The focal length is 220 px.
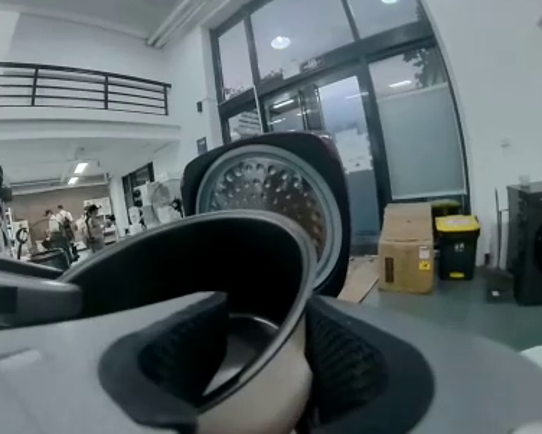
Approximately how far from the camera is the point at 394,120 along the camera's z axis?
7.140 ft

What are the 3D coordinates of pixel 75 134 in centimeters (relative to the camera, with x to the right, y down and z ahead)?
(-300.1, -117.7, 249.9)

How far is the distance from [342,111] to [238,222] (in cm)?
281.8

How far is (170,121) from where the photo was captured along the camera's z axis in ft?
12.340

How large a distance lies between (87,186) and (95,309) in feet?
25.801

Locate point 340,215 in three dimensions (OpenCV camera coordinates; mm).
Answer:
(82, -1, 249)

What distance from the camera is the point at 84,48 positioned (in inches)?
95.96

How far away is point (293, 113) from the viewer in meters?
2.847

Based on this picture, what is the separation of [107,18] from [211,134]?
327.0 cm

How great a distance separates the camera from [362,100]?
229.7cm

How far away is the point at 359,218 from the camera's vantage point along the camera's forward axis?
2.695 m

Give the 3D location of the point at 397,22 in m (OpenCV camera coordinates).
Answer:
(1.522, -2.248, 1.763)

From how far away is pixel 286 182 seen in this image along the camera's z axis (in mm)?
275

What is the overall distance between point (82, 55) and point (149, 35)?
1.566 metres

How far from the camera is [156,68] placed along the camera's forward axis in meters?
3.649

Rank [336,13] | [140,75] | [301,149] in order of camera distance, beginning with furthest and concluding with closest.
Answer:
[140,75], [336,13], [301,149]

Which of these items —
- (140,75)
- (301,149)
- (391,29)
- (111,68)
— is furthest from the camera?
(140,75)

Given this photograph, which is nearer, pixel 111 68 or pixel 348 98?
pixel 348 98

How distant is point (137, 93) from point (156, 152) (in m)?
1.502

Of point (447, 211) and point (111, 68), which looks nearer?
point (447, 211)

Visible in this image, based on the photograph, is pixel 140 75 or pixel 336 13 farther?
pixel 140 75

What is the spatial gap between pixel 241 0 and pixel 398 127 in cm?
336.0

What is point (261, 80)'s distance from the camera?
2998 mm
